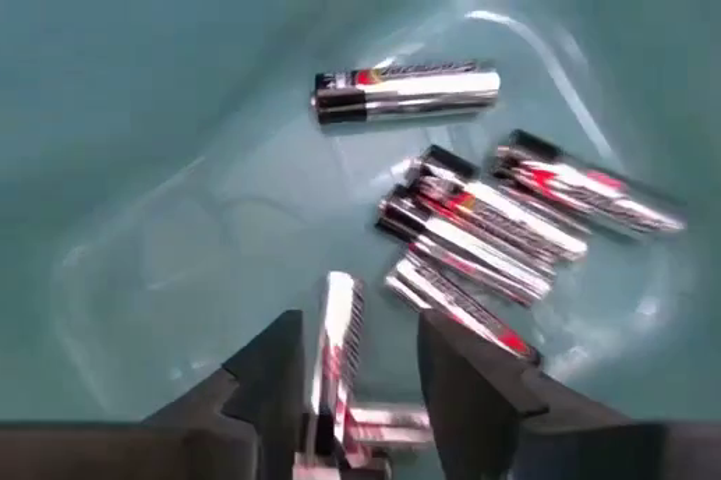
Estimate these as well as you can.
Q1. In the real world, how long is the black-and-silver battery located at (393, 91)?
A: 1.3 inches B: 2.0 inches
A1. B

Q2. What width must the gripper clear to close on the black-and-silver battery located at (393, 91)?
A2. 0.5 inches

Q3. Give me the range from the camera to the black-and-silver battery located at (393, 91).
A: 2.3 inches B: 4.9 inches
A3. B

